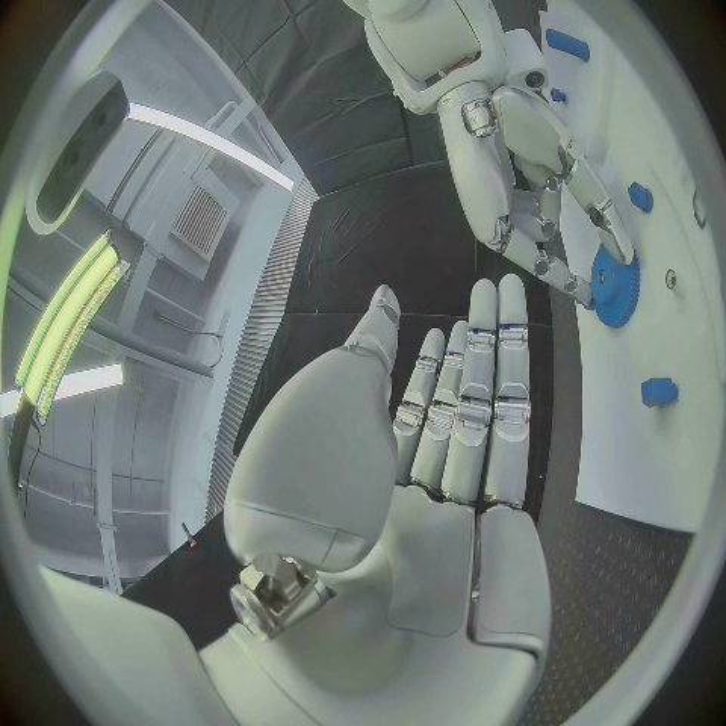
Query: What depth does the camera see pixel column 223, row 383 at?
Result: The camera is separated from pixel column 223, row 383 by 1.52 m.
Query: Depth reading at pixel column 250, row 351?
Result: Pixel column 250, row 351 sits 1.34 m from the camera.
Query: Depth of pixel column 224, row 331 from the viewer?
Result: The photo places pixel column 224, row 331 at a depth of 1.67 m.
Query: what is distance of pixel column 381, row 195 to the camera
Result: Pixel column 381, row 195 is at a depth of 0.95 m.
Query: Can you tell how far pixel column 295, row 291 is from the camera?
Result: From the lens, pixel column 295, row 291 is about 1.16 m away.
Query: What distance separates pixel column 201, row 472 from the camera?
Result: Judging by eye, pixel column 201, row 472 is 1.40 m from the camera.
Query: depth from camera for pixel column 410, row 274
Result: The estimated depth of pixel column 410, row 274 from the camera is 0.77 m.
